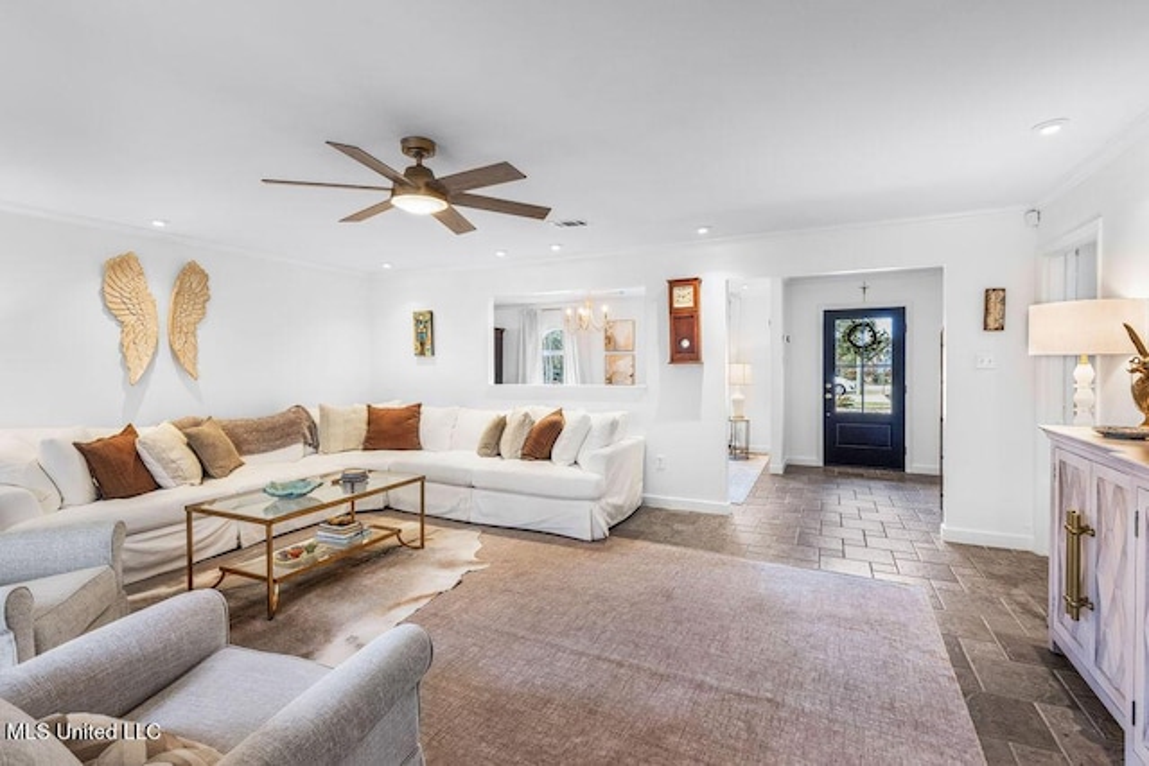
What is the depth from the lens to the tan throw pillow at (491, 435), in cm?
485.0
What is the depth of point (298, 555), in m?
3.24
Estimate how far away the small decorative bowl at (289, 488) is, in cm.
333.6
